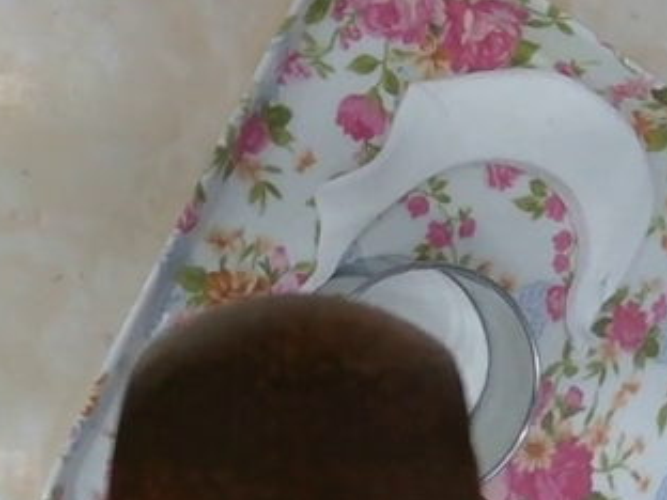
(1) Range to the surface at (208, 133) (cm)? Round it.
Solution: Roughly 27 centimeters.
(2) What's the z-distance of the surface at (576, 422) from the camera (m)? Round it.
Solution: Somewhere near 0.32 meters.
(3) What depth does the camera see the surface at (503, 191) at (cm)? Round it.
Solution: The depth is 30 centimeters.
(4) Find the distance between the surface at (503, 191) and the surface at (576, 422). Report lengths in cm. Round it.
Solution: roughly 9 centimeters
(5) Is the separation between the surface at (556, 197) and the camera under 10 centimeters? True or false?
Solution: False
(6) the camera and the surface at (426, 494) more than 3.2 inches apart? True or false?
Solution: False
